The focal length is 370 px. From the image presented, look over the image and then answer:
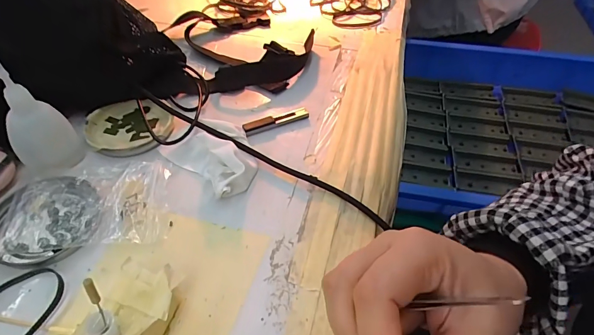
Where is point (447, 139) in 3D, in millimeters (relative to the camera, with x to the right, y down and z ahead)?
(245, -46, 601)

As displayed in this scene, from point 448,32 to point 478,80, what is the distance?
1.228 feet

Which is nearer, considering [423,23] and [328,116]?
[328,116]

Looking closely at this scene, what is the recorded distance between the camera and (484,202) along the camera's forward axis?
1.440ft

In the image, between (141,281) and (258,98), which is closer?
(141,281)

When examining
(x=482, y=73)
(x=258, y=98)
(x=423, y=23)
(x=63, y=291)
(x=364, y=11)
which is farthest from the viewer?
(x=423, y=23)

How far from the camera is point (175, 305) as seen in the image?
243mm

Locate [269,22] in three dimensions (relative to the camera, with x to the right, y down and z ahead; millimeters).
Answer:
(-38, -201, 510)

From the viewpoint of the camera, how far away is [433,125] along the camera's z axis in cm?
61.8

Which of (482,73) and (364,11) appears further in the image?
(482,73)

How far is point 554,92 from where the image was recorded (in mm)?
675

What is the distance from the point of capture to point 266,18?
1.677ft

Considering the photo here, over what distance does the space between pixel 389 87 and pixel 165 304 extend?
0.307 m

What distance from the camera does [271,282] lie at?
25.8 centimetres

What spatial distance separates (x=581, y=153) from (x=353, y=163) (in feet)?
0.644

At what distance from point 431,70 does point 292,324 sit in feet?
1.911

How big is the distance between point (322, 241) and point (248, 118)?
0.524 feet

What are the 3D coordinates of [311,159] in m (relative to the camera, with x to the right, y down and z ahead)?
(0.013, -0.007, 0.339)

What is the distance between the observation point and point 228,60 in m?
0.447

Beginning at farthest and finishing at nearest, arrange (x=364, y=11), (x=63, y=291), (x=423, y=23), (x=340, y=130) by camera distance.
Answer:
(x=423, y=23) > (x=364, y=11) > (x=340, y=130) > (x=63, y=291)

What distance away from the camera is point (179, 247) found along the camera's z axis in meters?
0.275

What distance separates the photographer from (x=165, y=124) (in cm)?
36.6

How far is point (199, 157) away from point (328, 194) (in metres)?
0.120
